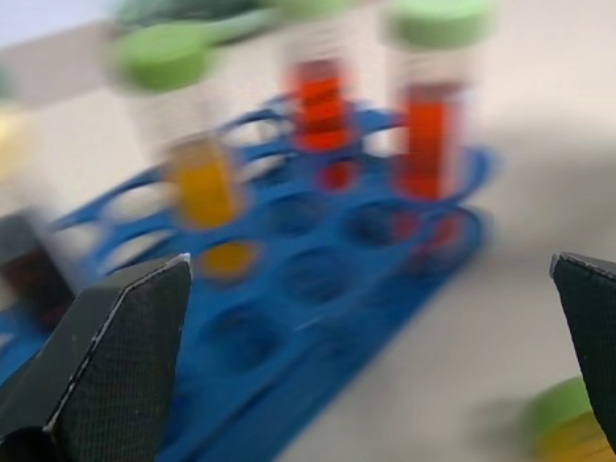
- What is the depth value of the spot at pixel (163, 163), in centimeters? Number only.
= 19.4
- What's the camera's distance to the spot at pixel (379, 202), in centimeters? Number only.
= 21.3
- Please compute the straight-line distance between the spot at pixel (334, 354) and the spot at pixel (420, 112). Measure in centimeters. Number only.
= 9.4
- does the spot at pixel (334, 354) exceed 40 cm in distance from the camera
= no
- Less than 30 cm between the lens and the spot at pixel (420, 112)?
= yes
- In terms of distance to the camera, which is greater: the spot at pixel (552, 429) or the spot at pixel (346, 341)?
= spot at pixel (346, 341)
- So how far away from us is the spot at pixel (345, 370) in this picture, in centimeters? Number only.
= 19.9
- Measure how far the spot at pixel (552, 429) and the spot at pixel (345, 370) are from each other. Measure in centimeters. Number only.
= 7.5
